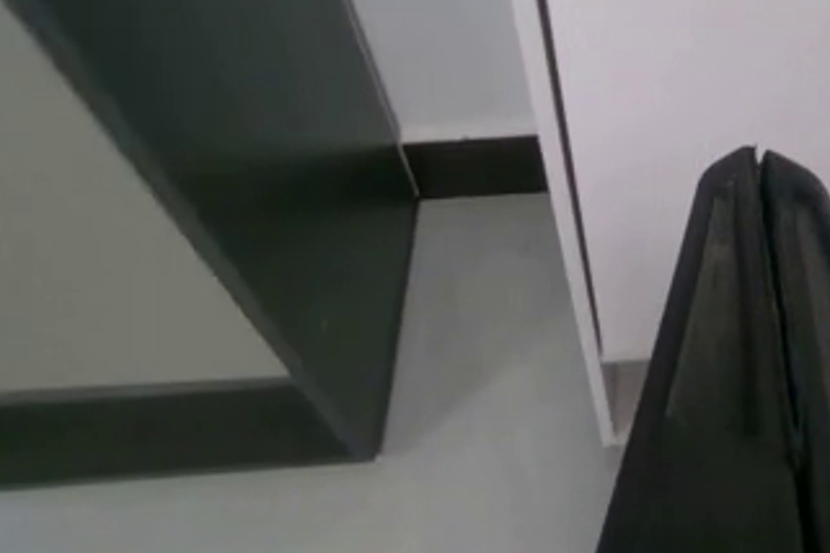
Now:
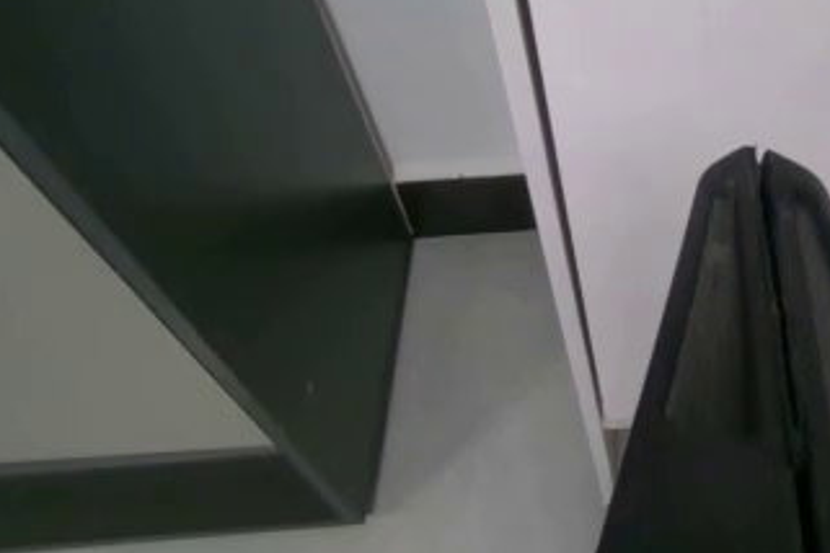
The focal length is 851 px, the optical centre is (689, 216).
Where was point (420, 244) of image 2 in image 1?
[426, 206]
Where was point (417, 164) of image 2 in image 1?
[425, 126]
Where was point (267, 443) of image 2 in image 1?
[285, 373]
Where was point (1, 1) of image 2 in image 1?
out of view
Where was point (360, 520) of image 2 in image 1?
[371, 459]
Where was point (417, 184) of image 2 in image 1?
[424, 146]
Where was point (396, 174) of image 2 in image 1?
[403, 135]
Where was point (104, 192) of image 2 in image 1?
[144, 117]
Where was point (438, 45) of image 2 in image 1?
[445, 9]
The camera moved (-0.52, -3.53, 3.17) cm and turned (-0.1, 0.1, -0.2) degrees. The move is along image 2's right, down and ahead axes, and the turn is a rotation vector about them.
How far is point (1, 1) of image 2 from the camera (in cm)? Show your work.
Match in image 1: out of view, so can't triangulate
Depth ≈ 28.9 cm
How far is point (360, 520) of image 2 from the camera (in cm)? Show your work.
Match in image 1: (371, 459)
Lens distortion: small
With the camera's turn undone = (371, 459) rotated by (0.1, -0.1, 0.2) degrees = (369, 456)
Parallax in y = 456 − 520 = -64 px
Pixels from centre = 456 − 216 = 240 px
Depth = (focal length × move down − pixels from centre × move ahead) ÷ parallax = (851 × (-3.53) − 240 × 3.17) ÷ (-64) = (-3004.03 − 760.8) ÷ (-64) = -3764.83 ÷ (-64) = 58.8 cm
